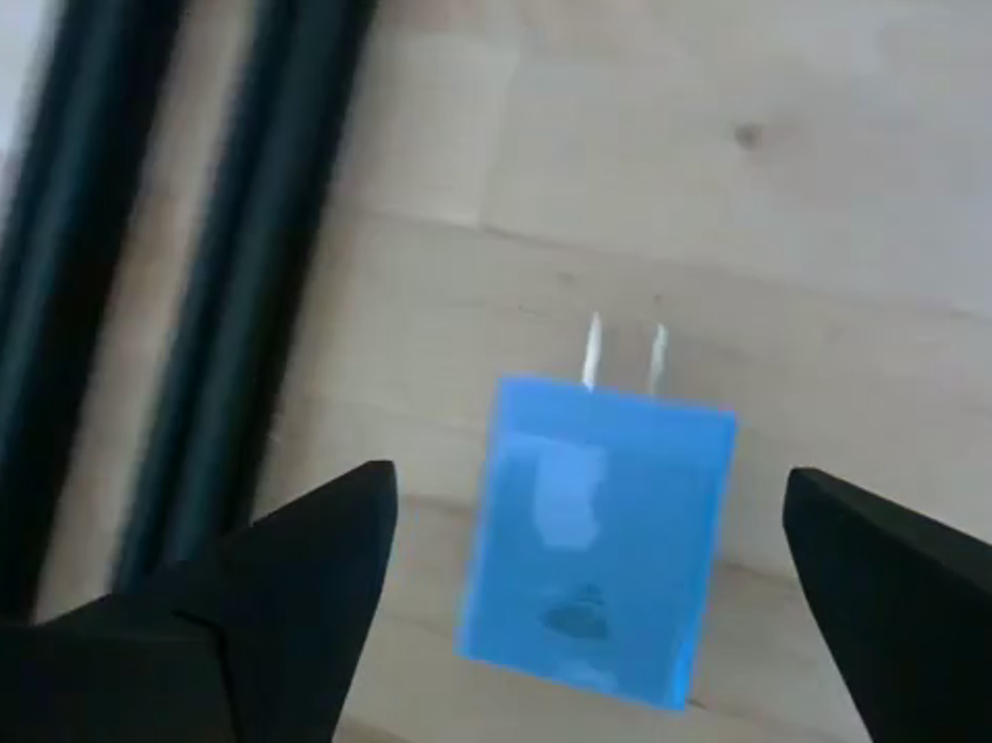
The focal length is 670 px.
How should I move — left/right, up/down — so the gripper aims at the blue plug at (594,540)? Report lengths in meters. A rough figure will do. right by 0.00, then down by 0.02
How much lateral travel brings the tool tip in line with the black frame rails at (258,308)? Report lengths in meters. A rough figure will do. left by 0.07
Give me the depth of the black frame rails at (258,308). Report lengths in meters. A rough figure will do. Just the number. 0.16
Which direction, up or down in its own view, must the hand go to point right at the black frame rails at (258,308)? up
